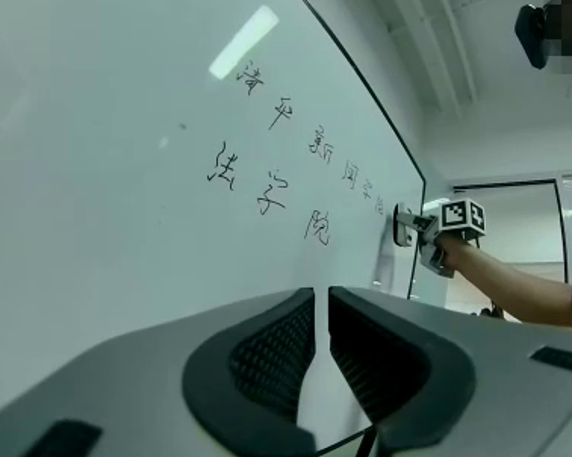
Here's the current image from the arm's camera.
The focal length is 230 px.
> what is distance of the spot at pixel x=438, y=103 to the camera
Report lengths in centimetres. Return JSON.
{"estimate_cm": 201.2}
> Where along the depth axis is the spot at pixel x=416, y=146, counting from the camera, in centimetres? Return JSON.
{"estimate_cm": 192.8}
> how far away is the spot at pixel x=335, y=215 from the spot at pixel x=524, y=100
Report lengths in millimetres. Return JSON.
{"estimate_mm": 2730}
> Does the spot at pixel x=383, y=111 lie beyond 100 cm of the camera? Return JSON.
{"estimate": false}
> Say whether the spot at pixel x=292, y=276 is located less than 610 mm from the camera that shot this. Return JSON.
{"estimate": true}
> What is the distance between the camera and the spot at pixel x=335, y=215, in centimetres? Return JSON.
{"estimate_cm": 42.6}
